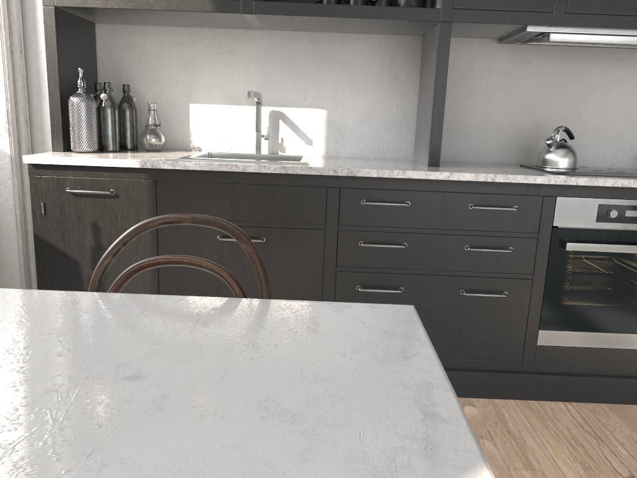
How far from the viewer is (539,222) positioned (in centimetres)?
218

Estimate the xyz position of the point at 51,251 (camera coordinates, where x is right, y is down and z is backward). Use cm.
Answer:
(-108, 3, -224)

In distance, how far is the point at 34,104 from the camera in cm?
270

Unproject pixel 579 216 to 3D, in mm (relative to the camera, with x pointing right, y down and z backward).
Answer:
(1031, -106, -2180)

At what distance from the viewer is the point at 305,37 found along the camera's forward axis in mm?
2622

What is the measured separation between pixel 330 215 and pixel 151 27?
1314 mm

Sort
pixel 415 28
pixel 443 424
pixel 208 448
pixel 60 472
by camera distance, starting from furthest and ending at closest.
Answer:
pixel 415 28 → pixel 443 424 → pixel 208 448 → pixel 60 472

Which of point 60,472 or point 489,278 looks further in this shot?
point 489,278

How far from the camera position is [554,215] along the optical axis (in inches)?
85.8

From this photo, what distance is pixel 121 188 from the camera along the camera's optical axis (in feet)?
7.14

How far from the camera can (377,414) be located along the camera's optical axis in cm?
67

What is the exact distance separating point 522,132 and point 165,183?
5.62 feet

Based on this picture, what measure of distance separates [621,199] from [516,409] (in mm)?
936

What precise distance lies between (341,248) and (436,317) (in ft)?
1.61

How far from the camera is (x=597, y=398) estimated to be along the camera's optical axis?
2.33m

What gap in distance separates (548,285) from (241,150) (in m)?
1.55

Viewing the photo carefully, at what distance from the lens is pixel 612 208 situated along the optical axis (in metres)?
2.17

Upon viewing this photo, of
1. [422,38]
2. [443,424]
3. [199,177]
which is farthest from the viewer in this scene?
[422,38]

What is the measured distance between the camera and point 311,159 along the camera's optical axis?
2489 millimetres

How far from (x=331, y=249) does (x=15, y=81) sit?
5.69 ft

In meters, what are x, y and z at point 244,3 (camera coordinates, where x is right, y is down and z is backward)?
(-0.30, -0.96, -2.21)

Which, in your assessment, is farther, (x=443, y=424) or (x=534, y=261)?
(x=534, y=261)

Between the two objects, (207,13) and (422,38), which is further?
(422,38)
